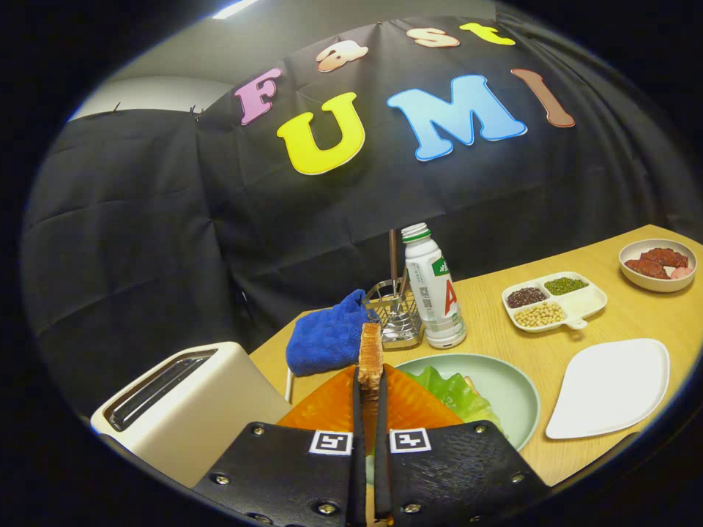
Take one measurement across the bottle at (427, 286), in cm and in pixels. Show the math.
Physical size: about 5.3 cm
Edge pixels: (413, 291), (451, 280)
Apparent size = sqrt((451 - 413)^2 + (291 - 280)^2) = 40 px
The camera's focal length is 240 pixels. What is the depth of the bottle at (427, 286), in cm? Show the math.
Depth = focal length * physical size / apparent size = 240 * 5.3 / 40 = 31.8 cm
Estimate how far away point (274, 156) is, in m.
0.70
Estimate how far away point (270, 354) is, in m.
0.46
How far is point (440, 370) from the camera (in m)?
0.25
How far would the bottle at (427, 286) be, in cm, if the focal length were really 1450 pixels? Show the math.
Depth = focal length * physical size / apparent size = 1450 * 5.3 / 40 = 192.1 cm
